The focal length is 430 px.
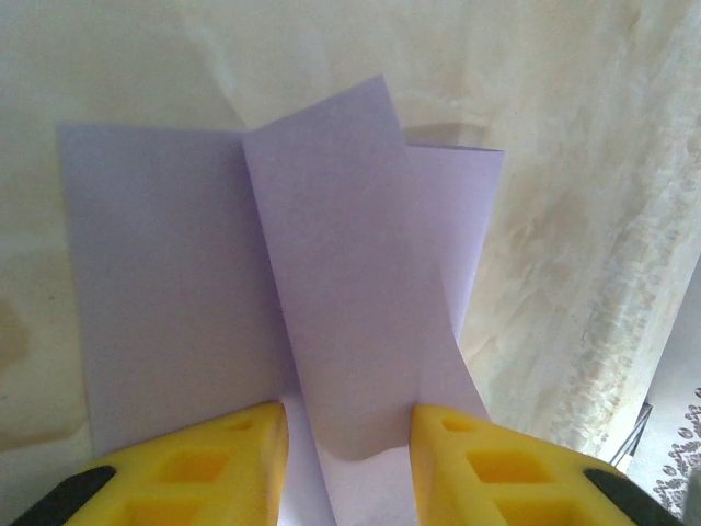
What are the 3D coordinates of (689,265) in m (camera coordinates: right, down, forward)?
(0.343, -0.001, 0.422)

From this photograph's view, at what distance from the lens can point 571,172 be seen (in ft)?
0.518

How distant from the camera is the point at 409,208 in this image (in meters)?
0.076

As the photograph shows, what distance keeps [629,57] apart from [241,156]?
0.168 meters

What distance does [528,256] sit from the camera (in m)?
0.155

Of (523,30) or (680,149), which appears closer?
(523,30)

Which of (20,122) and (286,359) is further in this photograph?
(286,359)

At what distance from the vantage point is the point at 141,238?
63mm

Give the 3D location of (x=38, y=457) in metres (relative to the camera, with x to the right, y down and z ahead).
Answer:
(-0.044, 0.028, 0.062)

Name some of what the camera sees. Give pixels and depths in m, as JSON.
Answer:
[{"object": "paper", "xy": [329, 274], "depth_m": 0.075}]

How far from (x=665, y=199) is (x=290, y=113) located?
0.291 m

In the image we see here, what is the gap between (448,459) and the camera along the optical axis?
6.7cm

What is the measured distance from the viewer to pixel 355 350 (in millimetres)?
82

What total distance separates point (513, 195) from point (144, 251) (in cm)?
11.0

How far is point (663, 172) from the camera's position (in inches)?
9.70

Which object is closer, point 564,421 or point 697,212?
point 564,421

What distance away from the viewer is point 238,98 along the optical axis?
0.066 m
